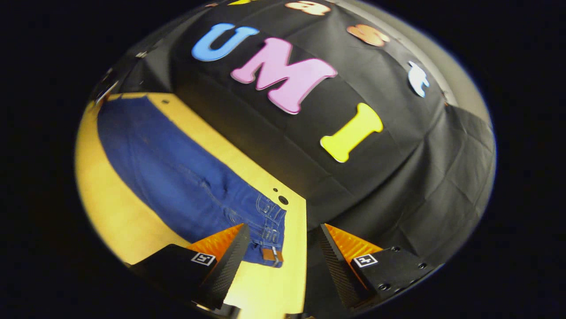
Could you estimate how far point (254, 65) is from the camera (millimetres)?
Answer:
426 millimetres
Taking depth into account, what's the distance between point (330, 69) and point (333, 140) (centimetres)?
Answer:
33.2 centimetres
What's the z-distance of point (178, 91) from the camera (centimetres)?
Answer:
51.2 centimetres
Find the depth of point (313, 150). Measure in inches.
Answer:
23.5 inches
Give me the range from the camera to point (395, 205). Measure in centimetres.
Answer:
51.7 centimetres
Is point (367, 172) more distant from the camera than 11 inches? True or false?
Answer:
true
